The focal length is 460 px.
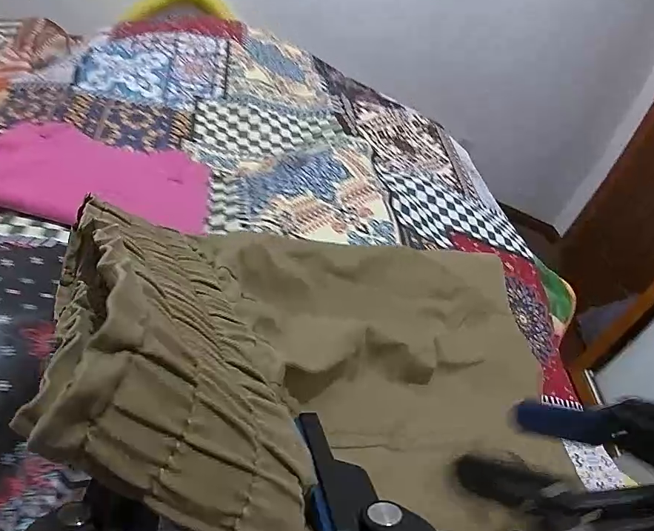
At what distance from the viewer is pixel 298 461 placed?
86 millimetres

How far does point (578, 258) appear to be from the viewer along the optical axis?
2193 mm

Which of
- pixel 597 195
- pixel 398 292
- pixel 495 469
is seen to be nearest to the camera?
pixel 495 469

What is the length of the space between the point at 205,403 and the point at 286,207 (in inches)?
12.84

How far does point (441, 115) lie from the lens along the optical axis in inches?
72.19

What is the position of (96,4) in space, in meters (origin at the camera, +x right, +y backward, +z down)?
(-0.715, -1.220, -0.918)

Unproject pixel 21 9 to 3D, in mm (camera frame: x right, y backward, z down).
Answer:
(-972, -1126, -935)

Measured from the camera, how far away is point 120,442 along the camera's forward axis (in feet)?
0.216

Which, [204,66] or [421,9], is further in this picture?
[421,9]

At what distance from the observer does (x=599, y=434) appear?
7.50 inches

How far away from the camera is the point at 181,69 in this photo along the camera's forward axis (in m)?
0.609

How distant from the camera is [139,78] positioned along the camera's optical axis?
563 mm

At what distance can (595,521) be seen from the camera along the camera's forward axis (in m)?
0.113

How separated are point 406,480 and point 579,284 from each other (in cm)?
238.5

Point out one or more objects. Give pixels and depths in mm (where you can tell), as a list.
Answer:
- khaki pants (377,324)
- patchwork quilt (287,147)
- gathered elastic waistband (154,369): 73 mm
- folded pink garment (88,172): 376 mm

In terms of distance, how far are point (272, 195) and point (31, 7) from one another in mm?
1442

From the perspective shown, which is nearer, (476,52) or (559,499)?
(559,499)

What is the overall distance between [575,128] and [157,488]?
2.413 meters
